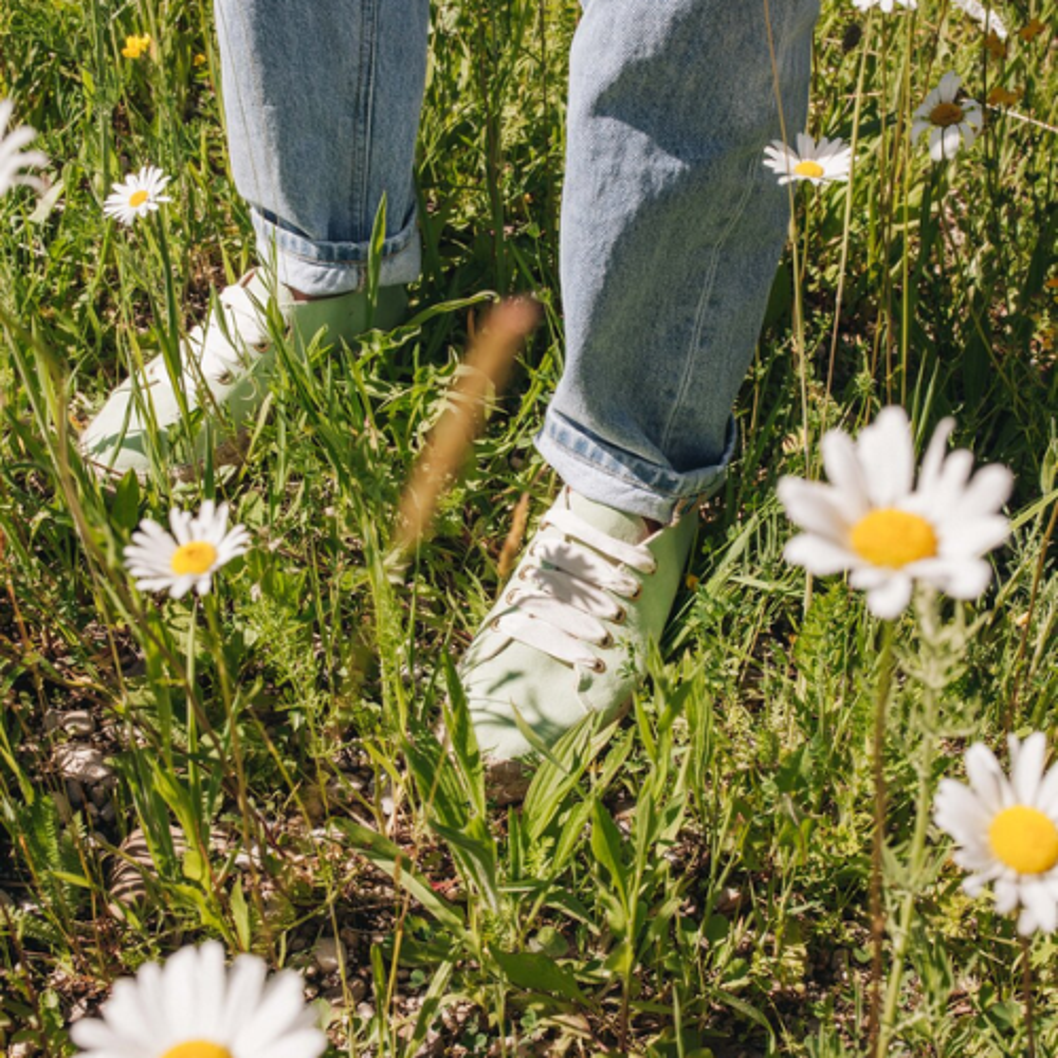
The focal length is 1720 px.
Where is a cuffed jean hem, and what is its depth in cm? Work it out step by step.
Pixel: (627, 472)
Edges: (536, 447), (712, 494)
Apparent span = sqrt((712 - 536)^2 + (494 - 447)^2) = 182 px
Real span: about 11.3 cm
Depth = focal length * real span / apparent span = 1720 * 11.3 / 182 = 106.8 cm
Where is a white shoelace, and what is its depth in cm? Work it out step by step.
Pixel: (572, 591)
Edges: (532, 646), (610, 536)
Apparent span = sqrt((610 - 532)^2 + (646 - 536)^2) = 135 px
Real span: about 8.4 cm
Depth = focal length * real span / apparent span = 1720 * 8.4 / 135 = 107.0 cm
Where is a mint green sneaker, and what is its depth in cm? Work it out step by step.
Pixel: (221, 373)
Edges: (85, 458), (403, 288)
Apparent span = sqrt((403 - 85)^2 + (458 - 288)^2) = 361 px
Real span: about 24.7 cm
Depth = focal length * real span / apparent span = 1720 * 24.7 / 361 = 117.7 cm
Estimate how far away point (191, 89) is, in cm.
157.5
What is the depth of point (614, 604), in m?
1.066
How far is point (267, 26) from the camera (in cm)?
106.9
